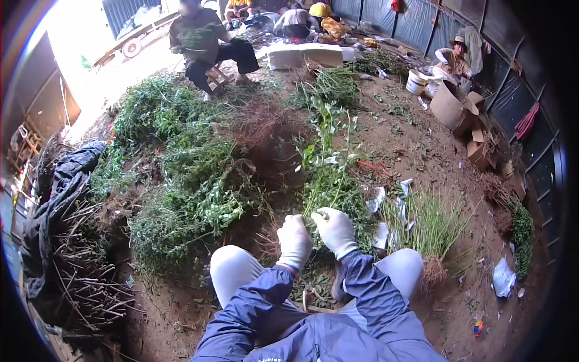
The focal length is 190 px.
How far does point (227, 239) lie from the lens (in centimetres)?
88.0

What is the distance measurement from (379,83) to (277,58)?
4.268 feet

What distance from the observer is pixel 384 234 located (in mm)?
922

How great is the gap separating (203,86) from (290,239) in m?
1.509

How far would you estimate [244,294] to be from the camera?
0.381 meters

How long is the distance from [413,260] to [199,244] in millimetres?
976

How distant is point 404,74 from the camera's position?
184.1cm

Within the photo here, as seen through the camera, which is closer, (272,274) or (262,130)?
(272,274)

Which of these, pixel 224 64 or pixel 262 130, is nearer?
pixel 262 130

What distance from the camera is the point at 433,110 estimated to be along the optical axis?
65.39 inches

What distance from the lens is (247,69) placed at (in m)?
1.535

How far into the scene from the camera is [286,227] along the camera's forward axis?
0.509m

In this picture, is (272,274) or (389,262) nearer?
(272,274)

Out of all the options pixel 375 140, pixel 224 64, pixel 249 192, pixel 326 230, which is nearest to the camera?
pixel 326 230

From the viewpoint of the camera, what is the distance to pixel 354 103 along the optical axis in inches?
58.88

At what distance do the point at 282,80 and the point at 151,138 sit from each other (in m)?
1.409

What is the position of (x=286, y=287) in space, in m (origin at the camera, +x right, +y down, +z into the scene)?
(0.012, 0.246, 0.400)

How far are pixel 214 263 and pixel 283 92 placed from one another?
1601 millimetres

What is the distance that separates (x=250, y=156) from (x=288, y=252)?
0.622 metres

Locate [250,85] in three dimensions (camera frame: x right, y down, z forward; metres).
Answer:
(-0.311, -0.979, 1.612)

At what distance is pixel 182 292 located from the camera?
0.812 meters

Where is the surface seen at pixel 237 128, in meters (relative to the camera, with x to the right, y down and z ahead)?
(-0.226, -0.291, 0.898)

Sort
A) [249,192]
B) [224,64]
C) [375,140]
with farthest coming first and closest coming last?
1. [224,64]
2. [375,140]
3. [249,192]
